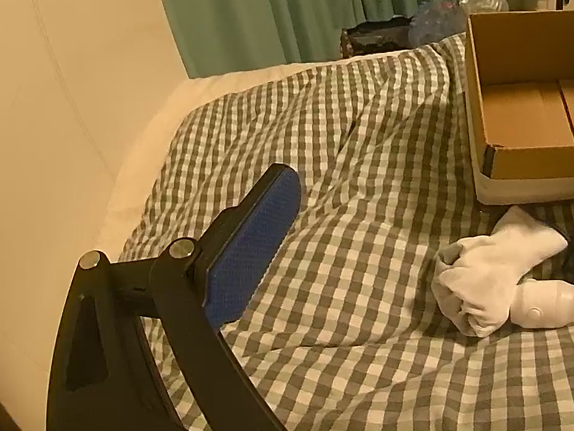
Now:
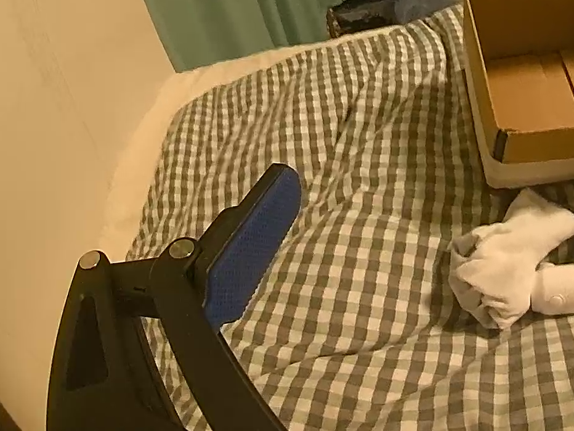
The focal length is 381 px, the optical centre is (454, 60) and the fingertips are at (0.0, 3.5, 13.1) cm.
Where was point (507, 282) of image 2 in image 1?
[487, 291]
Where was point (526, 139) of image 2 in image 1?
[513, 155]
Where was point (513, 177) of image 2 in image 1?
[502, 194]
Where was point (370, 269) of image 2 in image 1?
[358, 269]
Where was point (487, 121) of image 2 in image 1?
[478, 138]
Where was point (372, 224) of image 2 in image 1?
[364, 229]
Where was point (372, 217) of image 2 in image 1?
[364, 222]
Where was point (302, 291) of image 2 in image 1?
[291, 284]
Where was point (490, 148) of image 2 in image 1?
[480, 164]
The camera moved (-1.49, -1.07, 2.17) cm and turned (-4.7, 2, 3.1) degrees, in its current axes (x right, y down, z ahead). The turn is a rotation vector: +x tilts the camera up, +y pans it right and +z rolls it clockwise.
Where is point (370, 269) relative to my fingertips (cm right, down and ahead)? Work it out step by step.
Same point in image 1: (358, 269)
Lens distortion: too large to triangulate
Depth ≈ 27.0 cm
Right of the camera ≈ -6.8 cm
Down from the camera ≈ 16.9 cm
Offset = (right, down, depth) − fingertips = (-6.8, 16.9, 27.0) − (0.0, 3.5, 13.1) = (-6.8, 13.4, 13.9) cm
Between the fingers? no
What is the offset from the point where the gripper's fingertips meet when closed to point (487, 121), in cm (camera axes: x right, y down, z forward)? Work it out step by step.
Same point in image 1: (478, 138)
Lens distortion: small
Corrected for the turn = (478, 138) rotated by (4.7, -2, -3.1) degrees = (468, 105)
Disparity in x = 468 − 487 = -19 px
Pixels from centre = 468 − 454 = 14 px
Depth = (focal length × move right − pixels from centre × move ahead) ÷ disparity = (381 × (-1.49) − 14 × 2.17) ÷ (-19) = (-567.69 − 30.38) ÷ (-19) = -598.07 ÷ (-19) = 31.5 cm
Right of the camera = (x − centre x) × depth ÷ focal length = (487 − 454) × 31.5 ÷ 381 = 2.7 cm
Down from the camera = (y − centre y) × depth ÷ focal length = (121 − 60) × 31.5 ÷ 381 = 5.0 cm
Offset = (right, down, depth) − fingertips = (2.7, 5.0, 31.5) − (0.0, 3.5, 13.1) = (2.7, 1.5, 18.4) cm
Between the fingers? no
